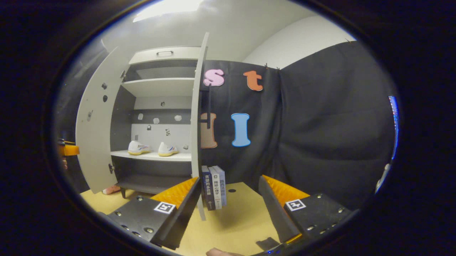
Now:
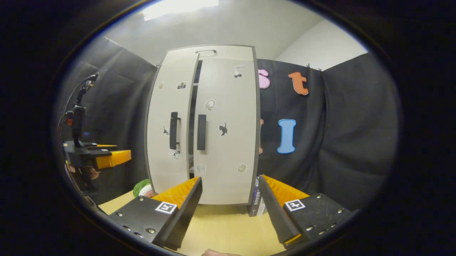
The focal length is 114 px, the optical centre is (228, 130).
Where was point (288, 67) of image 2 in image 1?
[244, 66]
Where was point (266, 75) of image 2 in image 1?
[221, 74]
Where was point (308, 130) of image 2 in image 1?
[263, 123]
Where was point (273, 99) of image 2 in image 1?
[226, 96]
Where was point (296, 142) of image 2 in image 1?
[251, 135]
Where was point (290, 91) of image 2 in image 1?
[244, 87]
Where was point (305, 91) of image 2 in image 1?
[259, 88]
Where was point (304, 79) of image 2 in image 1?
[259, 77]
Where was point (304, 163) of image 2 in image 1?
[263, 156]
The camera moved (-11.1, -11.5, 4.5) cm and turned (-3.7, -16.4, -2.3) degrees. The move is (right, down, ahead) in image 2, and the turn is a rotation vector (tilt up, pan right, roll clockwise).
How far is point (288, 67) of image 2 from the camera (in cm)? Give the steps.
Match in image 1: (244, 66)
Lens distortion: too large to triangulate
Estimated depth ≈ 85.5 cm
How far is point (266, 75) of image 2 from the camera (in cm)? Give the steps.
Match in image 1: (221, 74)
Lens distortion: too large to triangulate
Estimated depth ≈ 87.8 cm
